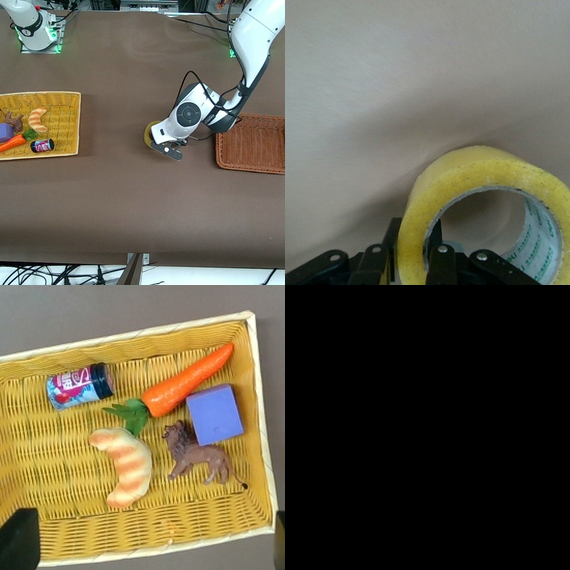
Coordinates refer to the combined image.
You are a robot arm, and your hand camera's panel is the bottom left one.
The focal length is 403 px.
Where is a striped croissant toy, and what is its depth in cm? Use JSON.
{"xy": [125, 468], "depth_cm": 53.8}
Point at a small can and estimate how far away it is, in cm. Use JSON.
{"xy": [79, 385], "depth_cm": 51.5}
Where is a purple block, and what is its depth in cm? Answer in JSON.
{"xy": [216, 413], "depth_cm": 50.6}
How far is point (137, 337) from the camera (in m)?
0.49
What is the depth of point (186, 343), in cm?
53.2
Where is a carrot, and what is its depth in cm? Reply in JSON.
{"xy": [185, 381], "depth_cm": 52.7}
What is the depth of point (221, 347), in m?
0.53
